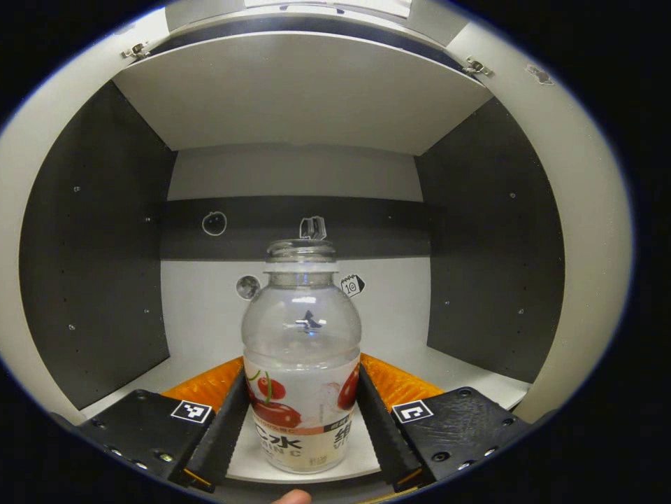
**Question:** Order the point at [472, 169] and the point at [433, 289] by distance to the camera: which is closest?
**Answer:** the point at [472, 169]

**Question:** Depth of the point at [258, 213] from the viewer? Report lengths in cm.
**Answer:** about 32.2 centimetres

**Question:** Work out how far the point at [433, 289] is from the point at [436, 302]. Report lengths in cm.
**Answer:** about 2.7 centimetres

**Question:** Estimate the distance from the camera to the point at [142, 321]. Report lengths in cm.
**Answer:** about 21.1 centimetres

**Question:** Work out how far the point at [207, 364] is from the camera's viewpoint. Report lengths in cm.
**Answer:** about 28.1 centimetres

**Question:** Work out how far the point at [378, 185] is from the camera's viewpoint. Report lengths in cm.
**Answer:** about 37.2 centimetres

**Question:** Depth of the point at [436, 302] from the viewer? Report lengths in cm.
**Answer:** about 36.9 centimetres

**Question:** Tell me the distance between the point at [207, 364] and the point at [258, 213]. Report lengths in cm.
**Answer:** about 29.0 centimetres

